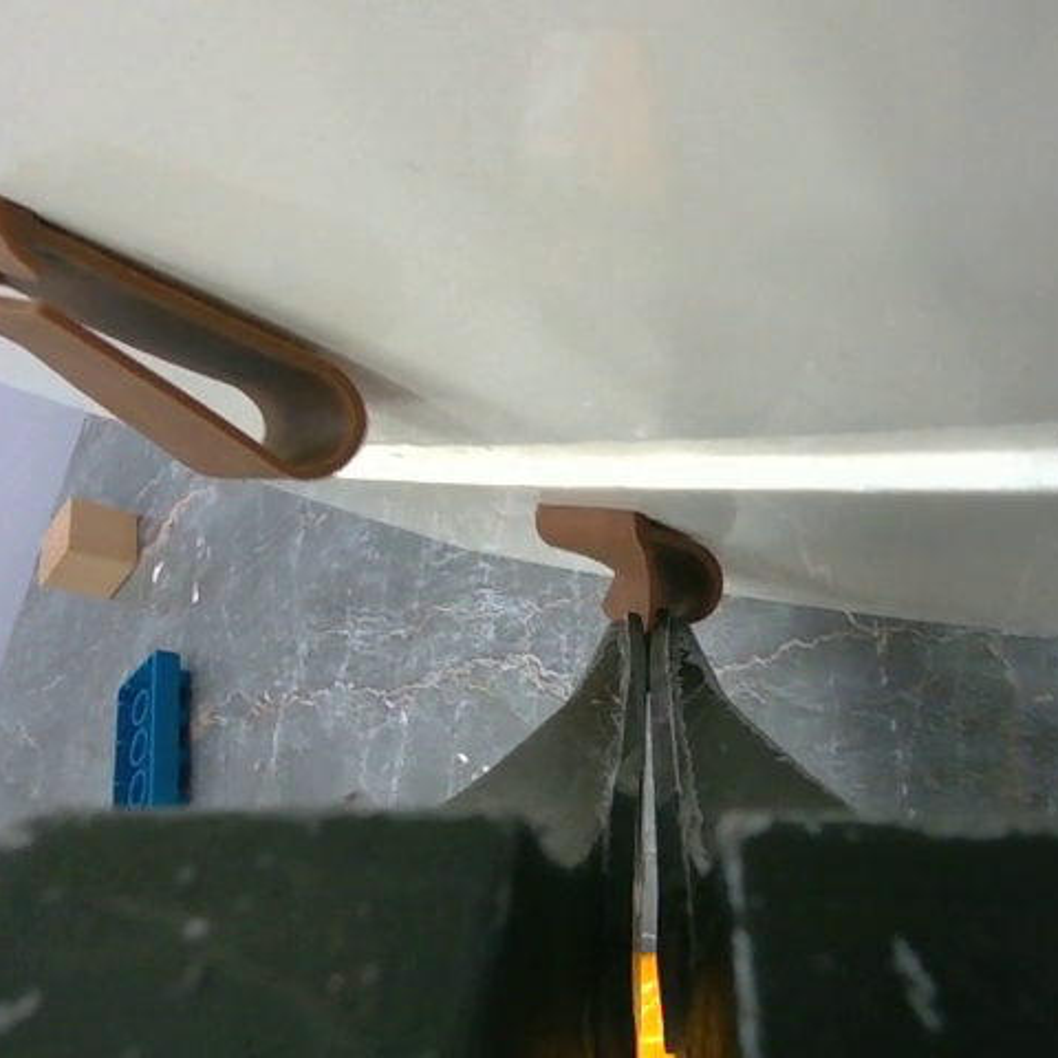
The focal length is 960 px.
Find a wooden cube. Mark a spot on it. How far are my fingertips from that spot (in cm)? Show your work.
Where the fingertips would meet: pixel (650, 640), depth ≈ 15.0 cm
Wooden cube: pixel (91, 541), depth ≈ 41.2 cm
Forward = object depth - fingertip depth = 41.2 - 15.0 = 26.2 cm
Right of the fingertips ≈ -24.6 cm
Down from the fingertips ≈ -1.3 cm
Straight-line distance = √(forward² + right² + down²) = √(26.2² + (-24.6)² + (-1.3)²) = 36.0 cm
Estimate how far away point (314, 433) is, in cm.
10.3
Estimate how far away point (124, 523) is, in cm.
42.9
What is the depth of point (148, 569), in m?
0.409
